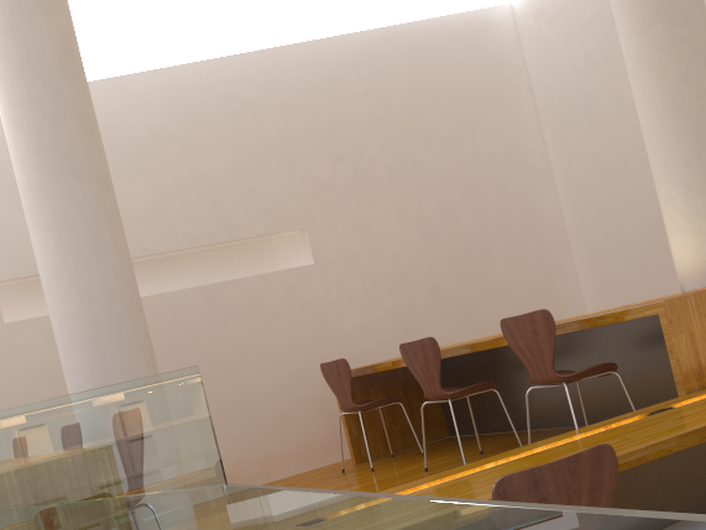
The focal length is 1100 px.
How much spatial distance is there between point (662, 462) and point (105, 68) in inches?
190

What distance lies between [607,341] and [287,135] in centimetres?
304

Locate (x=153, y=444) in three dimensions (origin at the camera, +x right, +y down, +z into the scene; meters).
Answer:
(-0.59, 0.54, 3.27)

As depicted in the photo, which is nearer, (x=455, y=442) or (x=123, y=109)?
(x=455, y=442)

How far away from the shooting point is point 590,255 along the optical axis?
8.52 metres

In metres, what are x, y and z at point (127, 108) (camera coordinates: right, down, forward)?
(-1.47, -1.02, 7.33)

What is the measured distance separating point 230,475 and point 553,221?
10.9 ft

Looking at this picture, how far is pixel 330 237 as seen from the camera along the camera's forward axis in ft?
25.6

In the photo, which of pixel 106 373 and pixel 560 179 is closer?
pixel 106 373

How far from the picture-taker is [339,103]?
8.02 meters

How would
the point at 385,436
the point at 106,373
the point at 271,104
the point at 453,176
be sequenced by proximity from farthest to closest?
the point at 453,176 > the point at 271,104 > the point at 385,436 > the point at 106,373

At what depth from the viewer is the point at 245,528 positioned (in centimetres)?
320

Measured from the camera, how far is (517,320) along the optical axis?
4.76 meters

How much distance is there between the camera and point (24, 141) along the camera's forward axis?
5.16 m

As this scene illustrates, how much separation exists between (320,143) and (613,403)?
312cm

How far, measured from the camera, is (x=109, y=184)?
529 cm

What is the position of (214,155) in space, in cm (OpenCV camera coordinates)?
(-93, -74, 753)

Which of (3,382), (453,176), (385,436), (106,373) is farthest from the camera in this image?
(453,176)

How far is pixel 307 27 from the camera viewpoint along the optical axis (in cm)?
817

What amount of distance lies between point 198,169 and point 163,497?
14.6 feet

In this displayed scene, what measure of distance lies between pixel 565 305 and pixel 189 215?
3082 mm

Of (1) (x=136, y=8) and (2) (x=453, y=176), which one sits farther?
(2) (x=453, y=176)

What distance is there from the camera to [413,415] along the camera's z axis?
7244 millimetres
